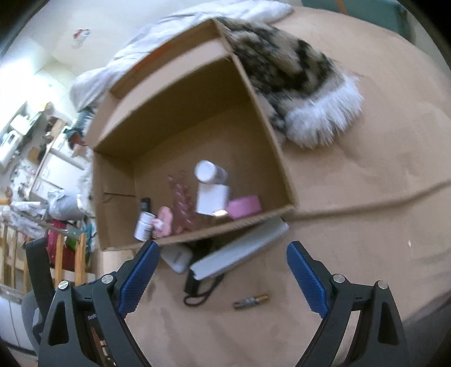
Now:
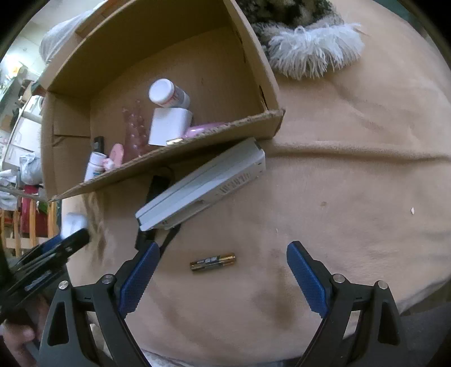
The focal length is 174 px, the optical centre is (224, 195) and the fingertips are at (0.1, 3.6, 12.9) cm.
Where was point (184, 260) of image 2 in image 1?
[228, 301]
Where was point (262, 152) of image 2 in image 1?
[286, 225]
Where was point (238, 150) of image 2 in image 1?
[268, 224]
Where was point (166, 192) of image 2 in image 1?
[214, 252]
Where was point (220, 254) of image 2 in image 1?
[256, 295]
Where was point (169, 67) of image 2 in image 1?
[206, 142]
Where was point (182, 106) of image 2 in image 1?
[222, 182]
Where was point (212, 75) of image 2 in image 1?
[243, 152]
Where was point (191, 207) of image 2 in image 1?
[234, 263]
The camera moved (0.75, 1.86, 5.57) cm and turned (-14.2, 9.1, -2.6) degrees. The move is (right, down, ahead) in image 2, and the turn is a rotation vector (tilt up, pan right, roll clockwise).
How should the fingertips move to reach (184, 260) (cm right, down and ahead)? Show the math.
Match in image 1: (228, 301)
Lens distortion: too large to triangulate
Depth by eye: about 16.2 cm
Right of the camera: about -4.0 cm
Down from the camera: about 6.5 cm
From the fingertips = (right, down, depth) - fingertips = (-4.0, 6.5, 16.2) - (0.1, 3.6, 12.9) = (-4.1, 2.9, 3.3) cm
If I closed now, would that point be between the fingertips? no
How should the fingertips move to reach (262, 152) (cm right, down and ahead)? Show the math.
Match in image 1: (286, 225)
Lens distortion: too large to triangulate
Depth by eye: about 12.2 cm
Right of the camera: about 2.8 cm
Down from the camera: about -3.2 cm
From the fingertips = (right, down, depth) - fingertips = (2.8, -3.2, 12.2) - (0.1, 3.6, 12.9) = (2.7, -6.8, -0.7) cm
If I closed now, would that point be between the fingertips? no
